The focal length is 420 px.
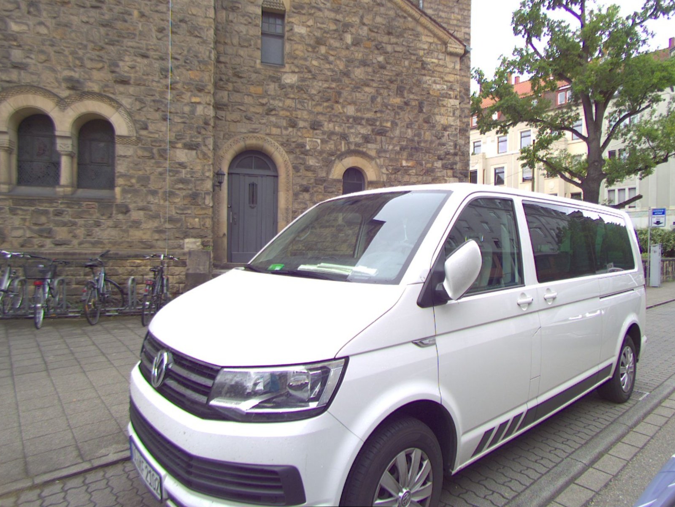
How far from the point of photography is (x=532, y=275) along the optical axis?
2.82m

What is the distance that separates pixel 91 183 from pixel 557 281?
8.94m

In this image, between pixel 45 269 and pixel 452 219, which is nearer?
pixel 452 219

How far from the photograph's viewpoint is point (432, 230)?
222cm

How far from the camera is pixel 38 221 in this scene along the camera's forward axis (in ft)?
26.8

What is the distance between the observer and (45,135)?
8.57 metres

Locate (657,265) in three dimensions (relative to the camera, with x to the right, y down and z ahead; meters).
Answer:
(13.11, 0.46, 16.77)

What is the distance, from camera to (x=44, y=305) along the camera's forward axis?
6.83 metres

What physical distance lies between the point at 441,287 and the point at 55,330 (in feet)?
20.5

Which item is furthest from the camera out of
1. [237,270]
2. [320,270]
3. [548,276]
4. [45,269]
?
[45,269]

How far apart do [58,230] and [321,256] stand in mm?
7523

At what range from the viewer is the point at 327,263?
2755mm

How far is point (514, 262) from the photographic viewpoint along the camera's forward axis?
281 centimetres

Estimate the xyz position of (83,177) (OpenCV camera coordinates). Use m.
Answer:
(-5.19, -1.51, 8.74)

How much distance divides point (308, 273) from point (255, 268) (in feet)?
2.07

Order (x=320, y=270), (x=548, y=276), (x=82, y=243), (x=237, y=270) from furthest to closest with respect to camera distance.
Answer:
1. (x=82, y=243)
2. (x=237, y=270)
3. (x=548, y=276)
4. (x=320, y=270)

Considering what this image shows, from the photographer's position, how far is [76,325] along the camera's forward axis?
6997 mm

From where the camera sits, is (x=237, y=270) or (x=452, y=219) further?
(x=237, y=270)

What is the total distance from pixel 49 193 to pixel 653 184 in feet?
145

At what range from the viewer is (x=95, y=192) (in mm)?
8695

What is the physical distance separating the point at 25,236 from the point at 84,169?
5.39ft

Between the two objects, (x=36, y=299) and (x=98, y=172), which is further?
(x=98, y=172)

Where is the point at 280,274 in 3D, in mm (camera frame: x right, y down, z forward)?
(-324, 116, 2429)
